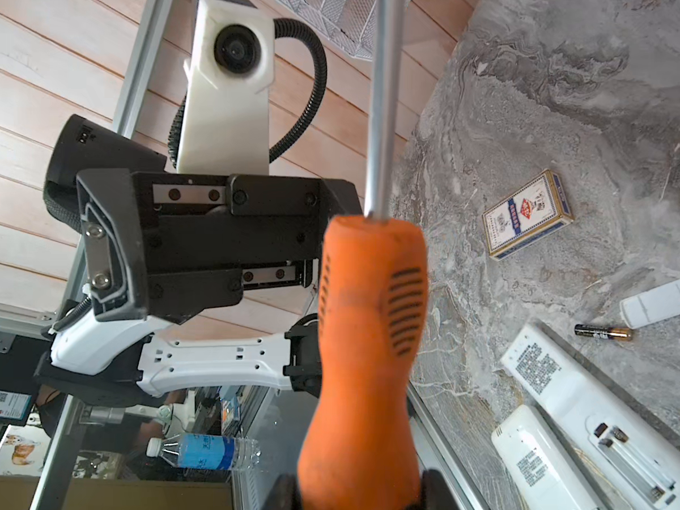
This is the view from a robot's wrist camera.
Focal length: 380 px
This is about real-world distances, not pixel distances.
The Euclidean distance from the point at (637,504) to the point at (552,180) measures 0.278 meters.
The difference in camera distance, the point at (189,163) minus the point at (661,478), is -0.046 meters.
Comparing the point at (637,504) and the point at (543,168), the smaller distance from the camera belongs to the point at (637,504).
